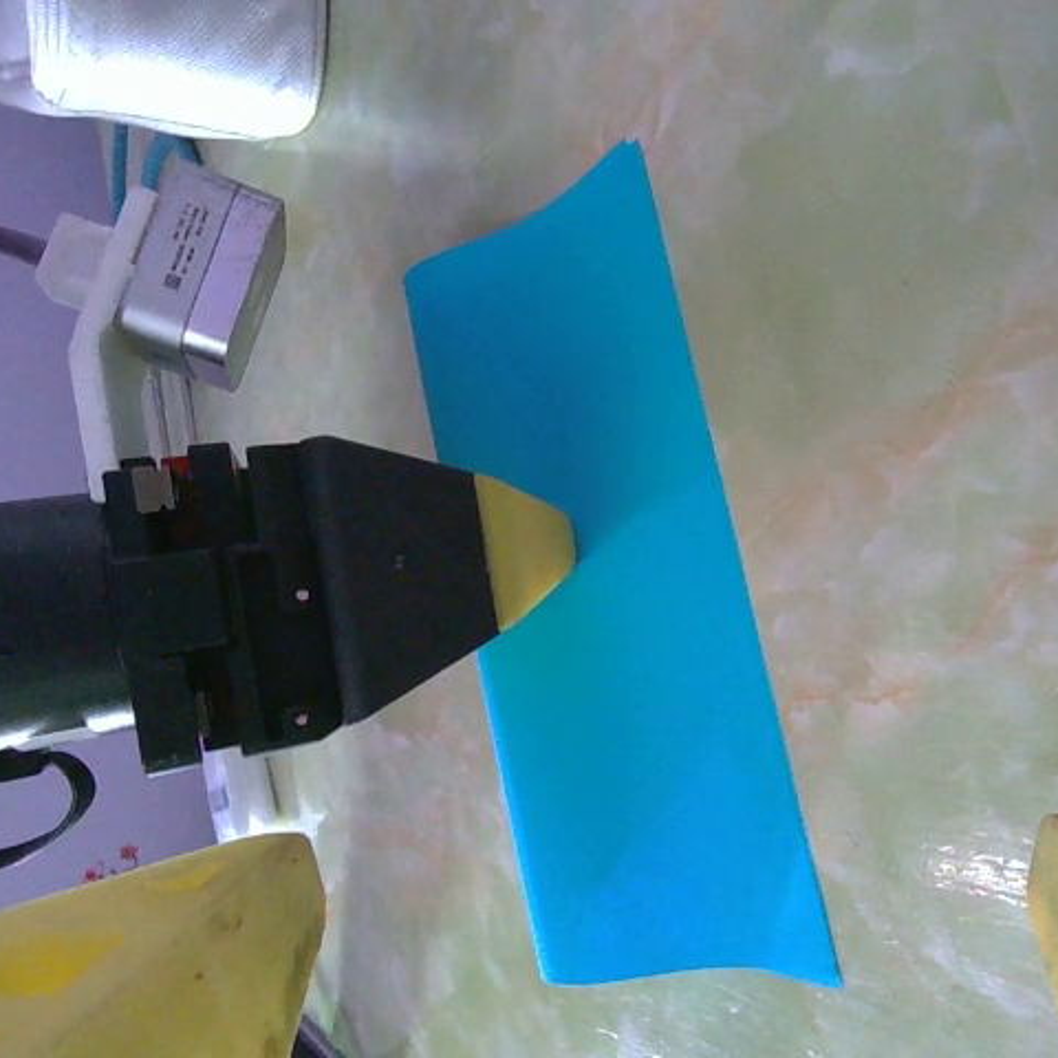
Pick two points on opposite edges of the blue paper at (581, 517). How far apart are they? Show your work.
Physical size: about 20.3 cm
Edges: (511, 227), (690, 969)
Size in the image = sqrt((690 - 511)^2 + (969 - 227)^2) = 763 px
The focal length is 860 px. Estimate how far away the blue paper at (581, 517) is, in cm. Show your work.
Distance from the camera = focal length * physical size / size in the image = 860 * 20.3 / 763 = 22.9 cm
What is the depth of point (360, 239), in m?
0.320
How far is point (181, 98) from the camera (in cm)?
31.6
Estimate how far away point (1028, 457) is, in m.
0.139
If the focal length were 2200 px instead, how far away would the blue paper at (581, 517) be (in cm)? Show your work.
Distance from the camera = focal length * physical size / size in the image = 2200 * 20.3 / 763 = 58.5 cm
